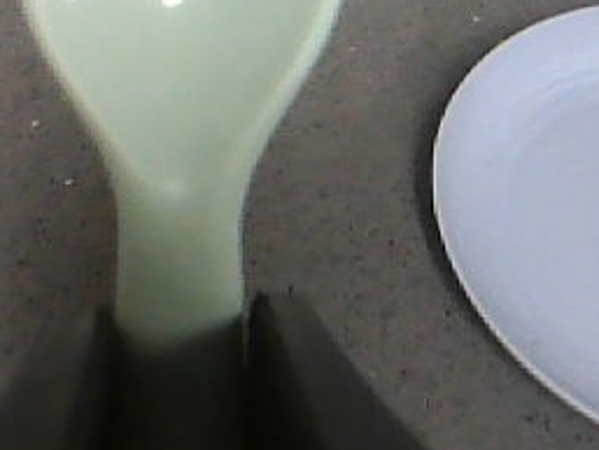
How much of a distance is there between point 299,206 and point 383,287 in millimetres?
53

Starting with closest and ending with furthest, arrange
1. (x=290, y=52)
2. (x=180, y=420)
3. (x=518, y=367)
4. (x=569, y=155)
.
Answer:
(x=180, y=420) < (x=290, y=52) < (x=518, y=367) < (x=569, y=155)

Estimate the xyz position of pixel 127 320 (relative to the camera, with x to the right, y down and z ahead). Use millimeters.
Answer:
(-19, 11, 127)

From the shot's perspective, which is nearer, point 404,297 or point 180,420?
point 180,420

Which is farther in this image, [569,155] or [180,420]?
[569,155]

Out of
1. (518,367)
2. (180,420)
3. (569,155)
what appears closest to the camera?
(180,420)

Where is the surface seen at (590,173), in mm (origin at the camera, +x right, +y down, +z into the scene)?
(129, -24, 536)

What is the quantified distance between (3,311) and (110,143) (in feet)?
1.27

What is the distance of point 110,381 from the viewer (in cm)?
10.9

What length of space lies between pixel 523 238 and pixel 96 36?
403mm

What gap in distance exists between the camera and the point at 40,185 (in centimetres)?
52.4

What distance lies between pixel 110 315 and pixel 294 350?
0.065ft

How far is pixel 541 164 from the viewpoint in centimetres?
53.6

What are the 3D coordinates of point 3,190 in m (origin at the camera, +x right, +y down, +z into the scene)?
(-0.135, -0.015, 0.521)

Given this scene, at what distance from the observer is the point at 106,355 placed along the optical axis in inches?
4.15

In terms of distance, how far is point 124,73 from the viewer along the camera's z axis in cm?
13.1

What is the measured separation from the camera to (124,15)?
0.13 m

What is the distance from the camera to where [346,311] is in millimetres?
501

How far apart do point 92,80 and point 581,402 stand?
1.191 ft

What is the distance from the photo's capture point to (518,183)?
1.741 ft

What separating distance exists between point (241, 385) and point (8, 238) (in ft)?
1.34

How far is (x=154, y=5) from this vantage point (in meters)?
0.14

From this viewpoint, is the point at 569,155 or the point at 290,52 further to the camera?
the point at 569,155
